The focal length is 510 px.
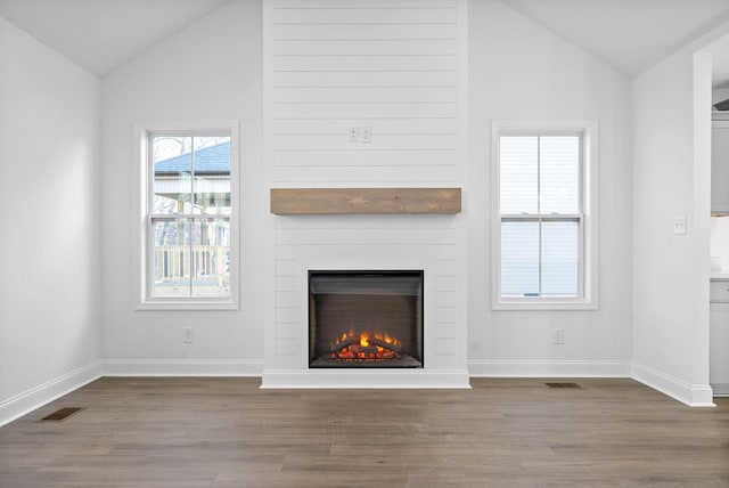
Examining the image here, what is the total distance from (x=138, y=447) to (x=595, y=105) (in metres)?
4.22

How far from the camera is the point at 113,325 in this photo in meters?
4.37

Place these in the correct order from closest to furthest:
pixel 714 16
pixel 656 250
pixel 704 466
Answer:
pixel 704 466, pixel 714 16, pixel 656 250

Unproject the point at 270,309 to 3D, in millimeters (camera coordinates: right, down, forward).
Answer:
(-723, 504, 3939)

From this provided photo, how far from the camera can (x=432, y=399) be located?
3.61 meters

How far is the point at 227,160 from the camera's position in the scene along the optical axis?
4484 mm

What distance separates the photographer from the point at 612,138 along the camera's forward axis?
14.3 ft

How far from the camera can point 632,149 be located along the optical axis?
433cm

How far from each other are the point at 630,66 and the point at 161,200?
412 cm

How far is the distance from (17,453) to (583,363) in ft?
13.2

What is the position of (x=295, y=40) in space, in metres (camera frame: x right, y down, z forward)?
(-0.53, -1.56, 3.93)

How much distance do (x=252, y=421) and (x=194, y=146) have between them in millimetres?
2496

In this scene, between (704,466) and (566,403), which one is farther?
(566,403)

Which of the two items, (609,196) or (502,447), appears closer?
(502,447)

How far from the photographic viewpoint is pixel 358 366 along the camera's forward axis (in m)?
3.96

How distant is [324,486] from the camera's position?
7.55 feet

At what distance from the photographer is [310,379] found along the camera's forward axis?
392 centimetres

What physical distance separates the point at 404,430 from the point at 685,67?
10.3 ft

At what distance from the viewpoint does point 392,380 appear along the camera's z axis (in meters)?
3.92

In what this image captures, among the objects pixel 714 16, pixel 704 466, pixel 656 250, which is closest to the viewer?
pixel 704 466

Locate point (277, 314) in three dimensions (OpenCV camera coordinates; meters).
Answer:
(-0.67, 0.54, 3.95)

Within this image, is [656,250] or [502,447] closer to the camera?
[502,447]

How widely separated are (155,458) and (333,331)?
5.50 feet
